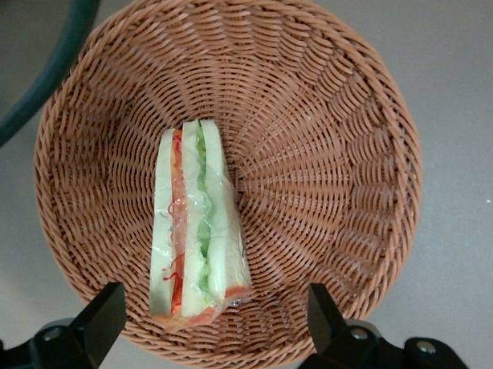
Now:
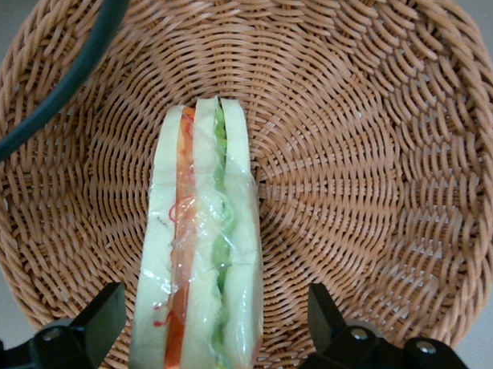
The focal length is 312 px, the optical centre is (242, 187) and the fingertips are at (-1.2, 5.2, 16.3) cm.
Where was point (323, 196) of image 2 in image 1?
[288, 184]
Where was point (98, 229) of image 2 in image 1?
[122, 229]
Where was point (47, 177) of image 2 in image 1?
[81, 194]
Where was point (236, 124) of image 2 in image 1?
[212, 139]
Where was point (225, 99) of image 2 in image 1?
[204, 120]
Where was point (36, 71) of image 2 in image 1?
[65, 118]
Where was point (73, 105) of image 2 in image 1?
[93, 137]
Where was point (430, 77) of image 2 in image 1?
[352, 86]
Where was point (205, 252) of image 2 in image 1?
[192, 232]
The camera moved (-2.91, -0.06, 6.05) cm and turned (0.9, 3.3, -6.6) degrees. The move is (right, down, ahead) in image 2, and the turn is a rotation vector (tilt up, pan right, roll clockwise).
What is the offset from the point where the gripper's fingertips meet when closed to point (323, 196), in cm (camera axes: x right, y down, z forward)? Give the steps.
In image 1: (288, 184)
Lens distortion: small
Corrected for the turn = (288, 184) rotated by (-0.9, -3.3, 6.6) degrees = (270, 193)
Disparity in x = 270 - 323 = -53 px
Pixels from centre = 270 - 242 = 28 px
Depth = (focal length · move right - pixels from centre · move ahead) / disparity = (312 · (-2.91) - 28 · 6.05) / (-53) = (-907.92 - 169.4) / (-53) = -1077.32 / (-53) = 20.3 cm
Right of the camera = (x - centre x) · depth / focal length = (323 - 242) · 20.3 / 312 = 5.3 cm
Down from the camera = (y - centre y) · depth / focal length = (196 - 187) · 20.3 / 312 = 0.6 cm
From the fingertips = (right, down, depth) - fingertips = (5.3, 0.6, 20.3) - (-1.2, 5.2, 16.3) = (6.5, -4.6, 4.0) cm
Between the fingers? no
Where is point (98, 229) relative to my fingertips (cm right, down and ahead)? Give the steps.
In image 1: (122, 229)
Lens distortion: small
Corrected for the turn = (122, 229) rotated by (-0.9, -3.3, 6.6) degrees = (96, 220)
Disparity in y = 220 - 229 = -9 px, too small to triangulate
Depth by eye ≈ 22.4 cm
Right of the camera = (x - centre x) · depth / focal length = (98 - 242) · 22.4 / 312 = -10.3 cm
Down from the camera = (y - centre y) · depth / focal length = (229 - 187) · 22.4 / 312 = 3.0 cm
From the fingertips = (right, down, depth) - fingertips = (-10.3, 3.0, 22.4) - (-1.2, 5.2, 16.3) = (-9.1, -2.2, 6.1) cm
Between the fingers? no
